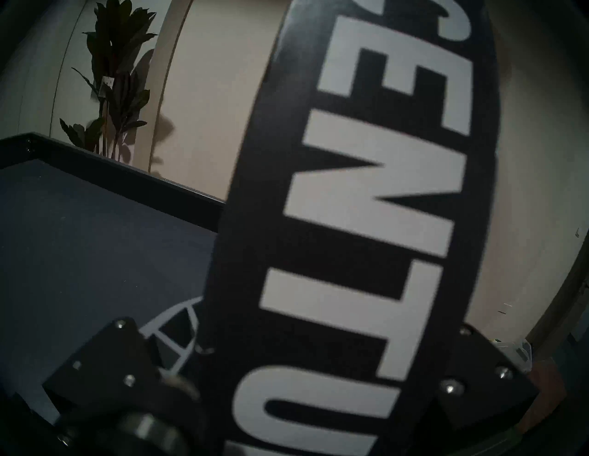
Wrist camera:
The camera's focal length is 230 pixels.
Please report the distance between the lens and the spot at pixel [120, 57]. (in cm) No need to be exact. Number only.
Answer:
103
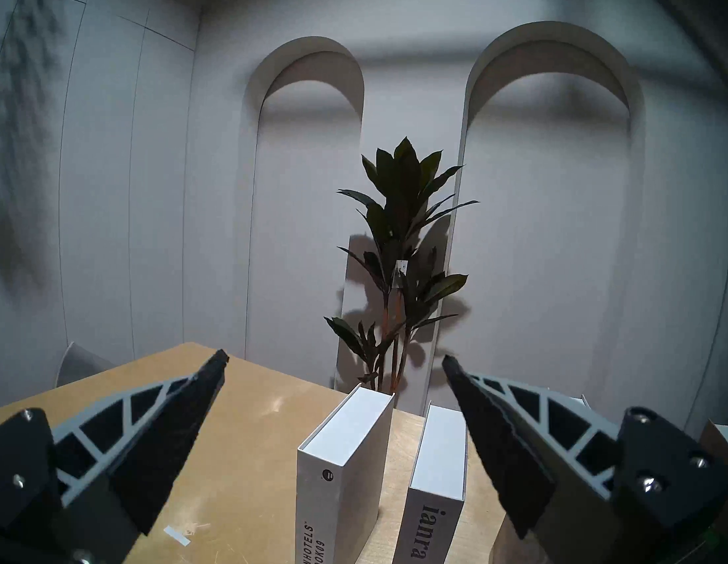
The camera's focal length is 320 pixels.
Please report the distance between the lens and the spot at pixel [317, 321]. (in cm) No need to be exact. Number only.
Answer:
200
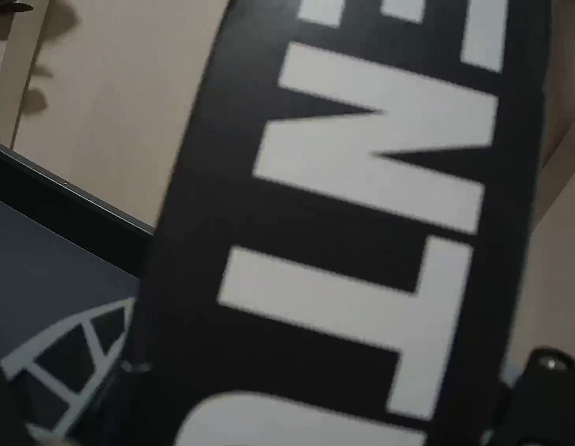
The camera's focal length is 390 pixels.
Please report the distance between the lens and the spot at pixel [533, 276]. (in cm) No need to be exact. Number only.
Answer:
145
